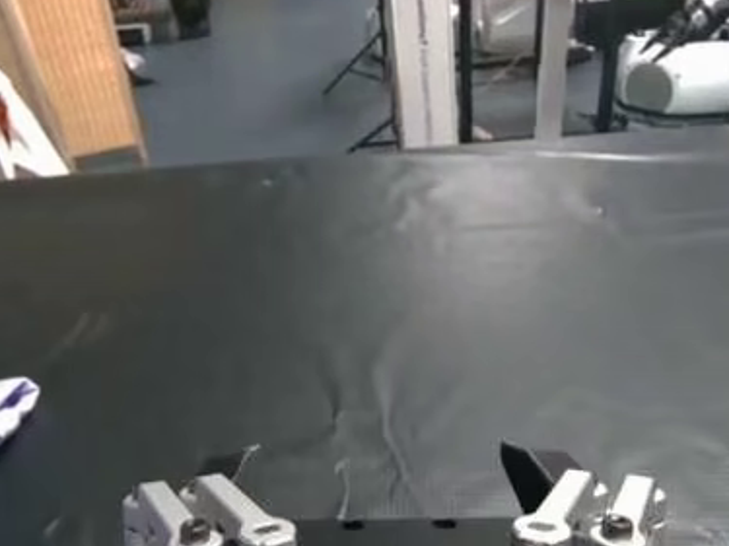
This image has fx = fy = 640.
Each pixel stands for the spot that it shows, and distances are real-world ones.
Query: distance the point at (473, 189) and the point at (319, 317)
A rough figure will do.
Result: 202 mm
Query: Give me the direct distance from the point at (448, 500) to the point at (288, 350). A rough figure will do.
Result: 143 mm
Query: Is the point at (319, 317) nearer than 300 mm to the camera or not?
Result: Nope
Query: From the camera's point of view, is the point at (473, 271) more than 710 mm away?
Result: Nope
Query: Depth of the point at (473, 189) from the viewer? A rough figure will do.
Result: 543 mm
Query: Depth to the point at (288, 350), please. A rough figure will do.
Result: 390 mm
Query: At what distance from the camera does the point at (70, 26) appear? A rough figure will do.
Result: 2413 mm
